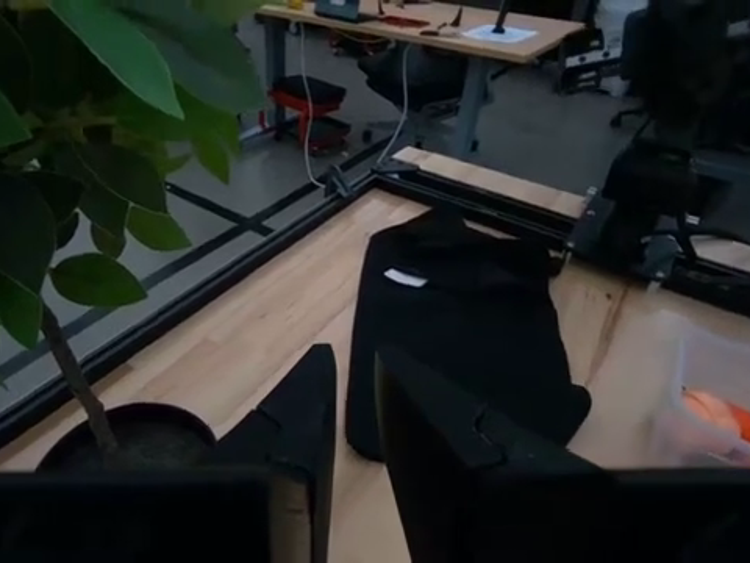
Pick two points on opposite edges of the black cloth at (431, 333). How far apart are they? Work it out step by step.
True size ≈ 23.3 cm
Edge pixels: (353, 340), (556, 323)
Apparent size = √((556 − 353)² + (340 − 323)²) = 204 px
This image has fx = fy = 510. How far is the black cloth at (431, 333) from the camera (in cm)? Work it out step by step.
Depth = focal length × true size ÷ apparent size = 510 × 23.3 ÷ 204 = 58.2 cm
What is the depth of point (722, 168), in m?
2.14
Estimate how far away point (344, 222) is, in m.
0.74
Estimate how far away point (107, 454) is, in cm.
28.4
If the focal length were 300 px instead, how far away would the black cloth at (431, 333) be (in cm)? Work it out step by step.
Depth = focal length × true size ÷ apparent size = 300 × 23.3 ÷ 204 = 34.3 cm
